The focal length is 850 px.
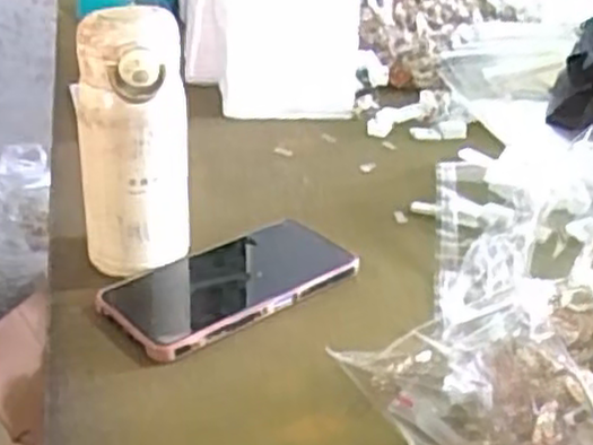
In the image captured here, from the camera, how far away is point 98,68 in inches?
19.96

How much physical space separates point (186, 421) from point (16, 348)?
85.0 centimetres

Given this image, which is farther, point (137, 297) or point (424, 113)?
point (424, 113)

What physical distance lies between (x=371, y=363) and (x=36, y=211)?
1.236m

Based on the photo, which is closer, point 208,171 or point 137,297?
point 137,297

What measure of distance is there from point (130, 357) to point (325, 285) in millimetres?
140

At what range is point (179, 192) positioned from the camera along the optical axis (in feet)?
1.808

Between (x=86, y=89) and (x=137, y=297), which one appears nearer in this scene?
(x=86, y=89)

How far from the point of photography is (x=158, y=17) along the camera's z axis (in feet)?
1.644

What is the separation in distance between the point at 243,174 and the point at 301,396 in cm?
29.3

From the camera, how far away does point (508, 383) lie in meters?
0.391

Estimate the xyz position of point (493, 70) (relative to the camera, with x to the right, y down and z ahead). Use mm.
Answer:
(216, -167, 923)

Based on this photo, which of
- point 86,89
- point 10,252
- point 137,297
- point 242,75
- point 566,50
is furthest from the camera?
point 10,252

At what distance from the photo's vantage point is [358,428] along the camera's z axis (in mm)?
459

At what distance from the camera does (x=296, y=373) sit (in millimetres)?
495

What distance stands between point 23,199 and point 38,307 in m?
0.411

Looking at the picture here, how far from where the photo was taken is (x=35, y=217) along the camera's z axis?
1.595 metres

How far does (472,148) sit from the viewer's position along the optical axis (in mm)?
772

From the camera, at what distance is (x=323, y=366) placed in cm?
50.1

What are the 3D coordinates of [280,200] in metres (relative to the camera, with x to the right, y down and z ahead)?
(-0.013, -0.018, 0.691)

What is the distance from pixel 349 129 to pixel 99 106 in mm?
356

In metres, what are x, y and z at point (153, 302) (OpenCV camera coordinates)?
(-0.096, 0.053, 0.574)

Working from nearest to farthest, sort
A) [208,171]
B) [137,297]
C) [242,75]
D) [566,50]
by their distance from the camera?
[137,297]
[208,171]
[242,75]
[566,50]
